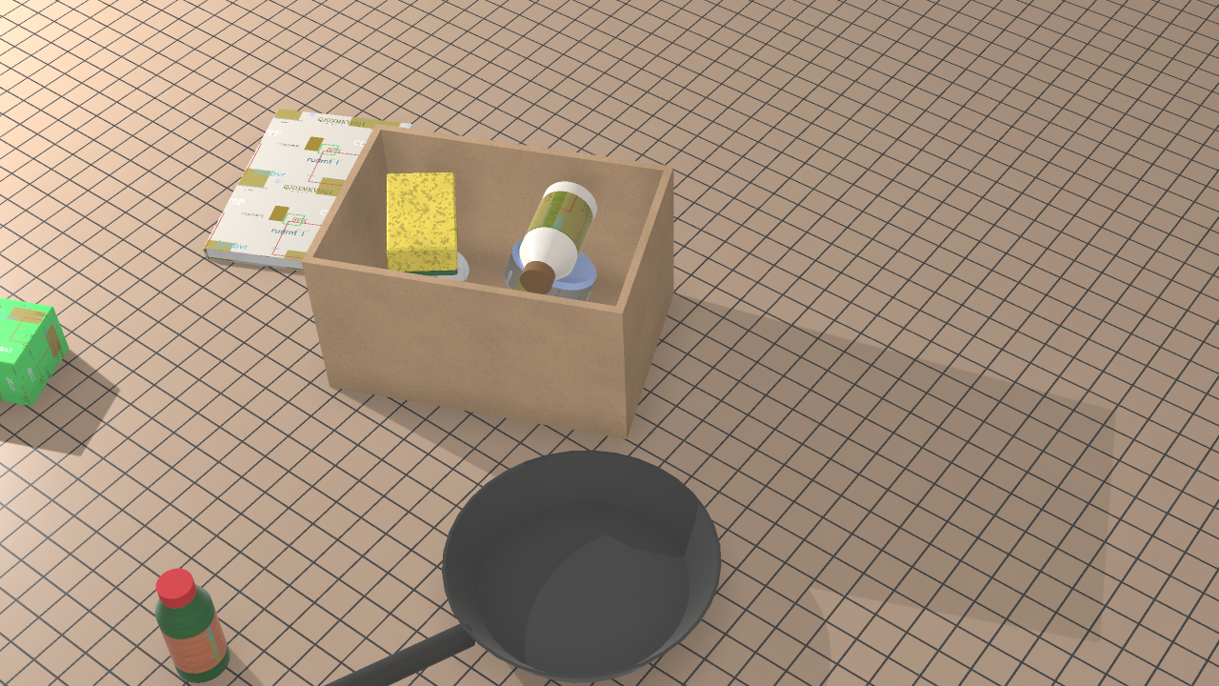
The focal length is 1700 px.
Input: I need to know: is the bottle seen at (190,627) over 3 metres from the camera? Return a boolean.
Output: false
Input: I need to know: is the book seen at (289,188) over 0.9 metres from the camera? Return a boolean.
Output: true
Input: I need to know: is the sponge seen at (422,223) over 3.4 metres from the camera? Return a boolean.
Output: false
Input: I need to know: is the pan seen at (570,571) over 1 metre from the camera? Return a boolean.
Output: true
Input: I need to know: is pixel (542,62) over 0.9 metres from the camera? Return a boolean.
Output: true
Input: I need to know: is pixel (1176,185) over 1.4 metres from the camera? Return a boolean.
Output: true
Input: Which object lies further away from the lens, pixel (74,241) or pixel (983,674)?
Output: pixel (74,241)
